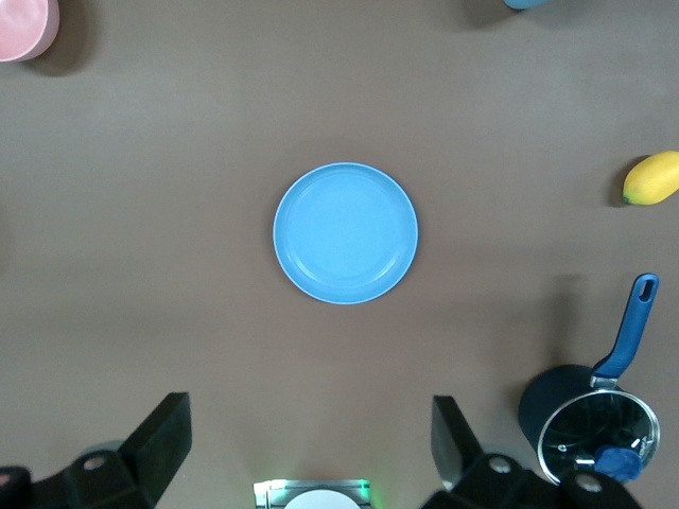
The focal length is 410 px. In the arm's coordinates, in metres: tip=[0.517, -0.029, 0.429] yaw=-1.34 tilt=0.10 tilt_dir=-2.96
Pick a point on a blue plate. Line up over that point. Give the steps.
Blue plate: at (346, 233)
Where the gripper would land: (332, 233)
Gap right in the image ~ 0.019 m
Gap up in the image ~ 0.000 m
Image right, in the arm's axes = (cos(yaw), sin(yaw)) = (cos(-1.34), sin(-1.34)) = (0.229, -0.973)
Image up, in the arm's axes = (-sin(yaw), cos(yaw)) = (0.973, 0.229)
Move = gap right * image right + gap up * image up = 0.019 * (0.229, -0.973) + 0.000 * (0.973, 0.229) = (0.004, -0.018) m
Target = tip + move = (0.517, -0.029) + (0.004, -0.018) = (0.521, -0.047) m
Distance to move = sqrt(0.004**2 + (-0.018)**2) = 0.018 m
Lined up to begin with (within 0.02 m)? 0.018 < 0.02, so yes
